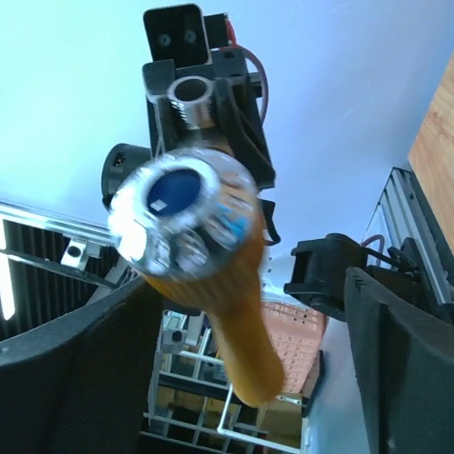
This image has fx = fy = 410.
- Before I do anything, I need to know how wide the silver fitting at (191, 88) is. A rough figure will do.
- approx. 17 mm
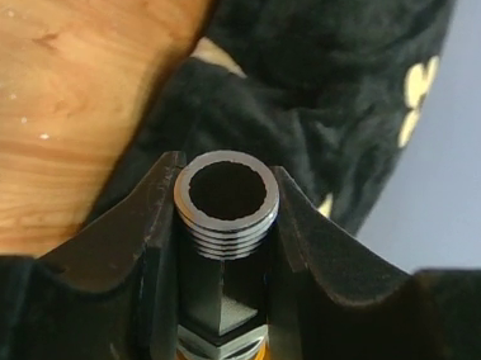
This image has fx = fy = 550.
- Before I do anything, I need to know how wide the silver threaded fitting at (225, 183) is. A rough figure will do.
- approx. 21 mm
